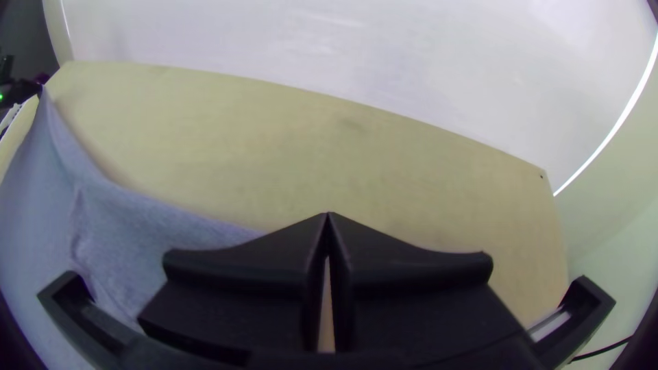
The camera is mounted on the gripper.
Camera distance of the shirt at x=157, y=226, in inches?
Around 5.5 in.
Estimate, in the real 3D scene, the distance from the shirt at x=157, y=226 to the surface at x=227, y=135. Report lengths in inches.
~4.3 in
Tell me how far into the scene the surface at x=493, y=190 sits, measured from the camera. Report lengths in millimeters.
Roughly 212 mm from the viewpoint.
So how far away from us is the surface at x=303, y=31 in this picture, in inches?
Depth: 13.0 in.
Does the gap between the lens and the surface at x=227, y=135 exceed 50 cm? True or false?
false
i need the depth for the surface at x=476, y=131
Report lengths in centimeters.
It's about 37.9 cm away.
